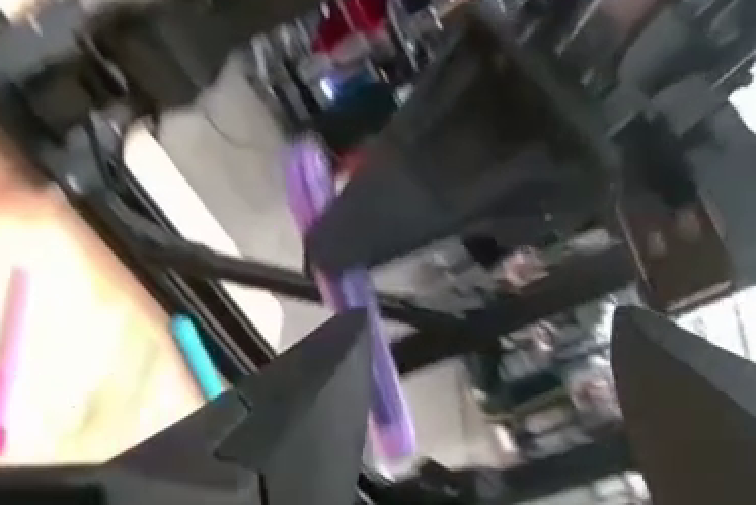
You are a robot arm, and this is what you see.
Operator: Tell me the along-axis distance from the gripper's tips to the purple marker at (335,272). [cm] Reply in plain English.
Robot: Something like 5.6 cm.
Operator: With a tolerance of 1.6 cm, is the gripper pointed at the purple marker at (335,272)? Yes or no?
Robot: no
